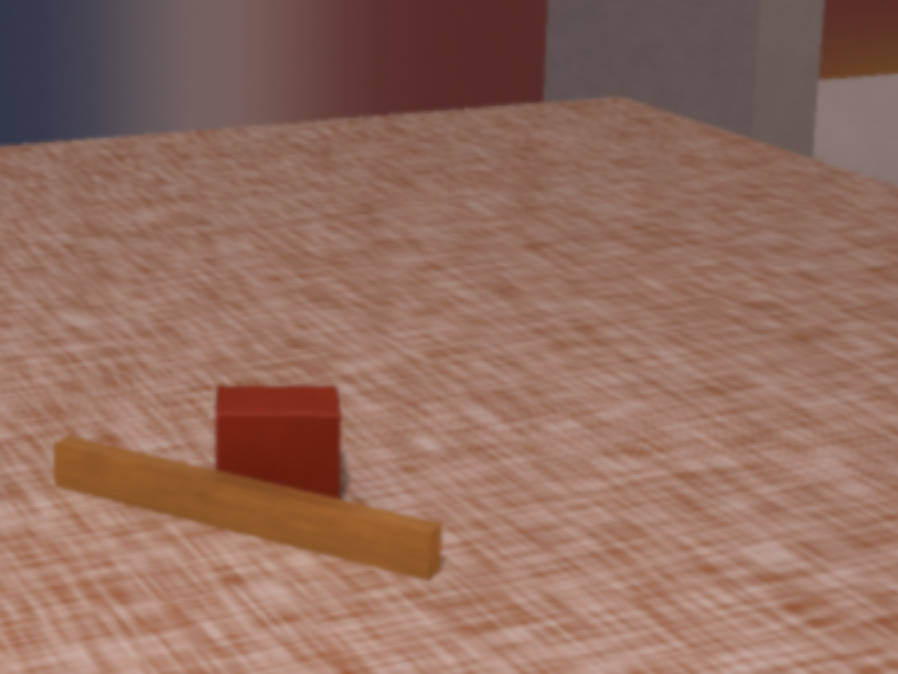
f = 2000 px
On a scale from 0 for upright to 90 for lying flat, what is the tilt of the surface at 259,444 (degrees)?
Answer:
0°
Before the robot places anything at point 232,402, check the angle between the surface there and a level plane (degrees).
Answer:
1°
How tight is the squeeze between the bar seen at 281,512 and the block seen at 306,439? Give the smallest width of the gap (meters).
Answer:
0.006 meters
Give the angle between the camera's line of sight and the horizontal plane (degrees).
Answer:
18°
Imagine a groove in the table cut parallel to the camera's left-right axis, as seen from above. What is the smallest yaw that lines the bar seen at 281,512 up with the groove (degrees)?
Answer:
26°
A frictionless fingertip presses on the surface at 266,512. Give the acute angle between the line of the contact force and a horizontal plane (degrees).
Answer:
0°
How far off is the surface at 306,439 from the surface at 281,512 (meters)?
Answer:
0.042 meters
